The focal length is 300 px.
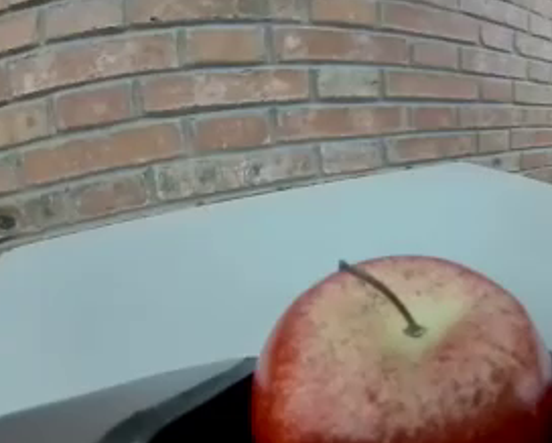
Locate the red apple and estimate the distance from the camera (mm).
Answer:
(402,407), 61 mm

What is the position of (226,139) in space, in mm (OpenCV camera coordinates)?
(-71, -111, 437)

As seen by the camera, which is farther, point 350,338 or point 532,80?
point 532,80

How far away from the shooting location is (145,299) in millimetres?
256

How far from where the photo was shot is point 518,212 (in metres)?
0.274

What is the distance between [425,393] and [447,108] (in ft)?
1.876

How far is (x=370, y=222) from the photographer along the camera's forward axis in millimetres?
322

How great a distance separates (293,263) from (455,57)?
496 millimetres

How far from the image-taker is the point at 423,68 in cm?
45.5

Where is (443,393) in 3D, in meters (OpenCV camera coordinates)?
(0.036, 0.041, 0.059)

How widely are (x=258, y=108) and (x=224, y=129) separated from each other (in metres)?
0.054

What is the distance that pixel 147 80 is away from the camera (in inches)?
15.47

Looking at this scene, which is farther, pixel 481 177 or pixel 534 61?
pixel 534 61

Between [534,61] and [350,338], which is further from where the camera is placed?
[534,61]

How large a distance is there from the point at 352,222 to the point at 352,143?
0.197 metres

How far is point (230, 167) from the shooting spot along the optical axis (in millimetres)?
449

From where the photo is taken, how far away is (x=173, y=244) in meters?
0.347

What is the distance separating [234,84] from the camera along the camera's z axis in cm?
41.7
